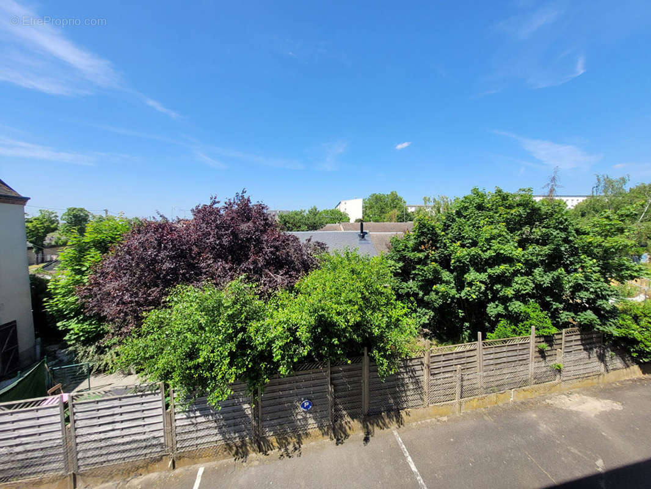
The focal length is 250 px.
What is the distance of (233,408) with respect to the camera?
5.18m

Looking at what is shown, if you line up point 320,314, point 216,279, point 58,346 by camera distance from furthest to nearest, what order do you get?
point 58,346 → point 216,279 → point 320,314

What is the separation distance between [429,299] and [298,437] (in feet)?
18.2

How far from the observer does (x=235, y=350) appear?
4.47 metres

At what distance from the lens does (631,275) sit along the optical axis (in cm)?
711

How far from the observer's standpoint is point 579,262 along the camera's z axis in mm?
7352

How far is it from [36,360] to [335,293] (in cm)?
1353

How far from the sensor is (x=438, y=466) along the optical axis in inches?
200

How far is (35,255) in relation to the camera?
22.0 m

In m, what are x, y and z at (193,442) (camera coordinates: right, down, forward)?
(-2.69, 4.04, 5.12)

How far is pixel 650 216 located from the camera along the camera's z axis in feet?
96.1

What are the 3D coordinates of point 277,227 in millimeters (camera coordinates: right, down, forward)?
(-1634, -593, 8570)

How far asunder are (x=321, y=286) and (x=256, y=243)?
3.25m

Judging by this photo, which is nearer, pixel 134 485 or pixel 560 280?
pixel 134 485

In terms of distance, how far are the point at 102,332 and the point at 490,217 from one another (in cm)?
1461

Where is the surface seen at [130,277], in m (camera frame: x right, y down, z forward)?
(-5.30, 0.91, 6.86)

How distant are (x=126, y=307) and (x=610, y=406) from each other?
13.2m

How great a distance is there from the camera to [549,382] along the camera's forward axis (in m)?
7.20

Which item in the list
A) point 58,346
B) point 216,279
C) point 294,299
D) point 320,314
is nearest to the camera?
point 320,314

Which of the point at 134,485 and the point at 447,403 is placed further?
the point at 447,403

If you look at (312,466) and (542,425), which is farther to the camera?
(542,425)

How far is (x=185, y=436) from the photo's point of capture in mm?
5082

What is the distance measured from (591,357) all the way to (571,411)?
1981 mm
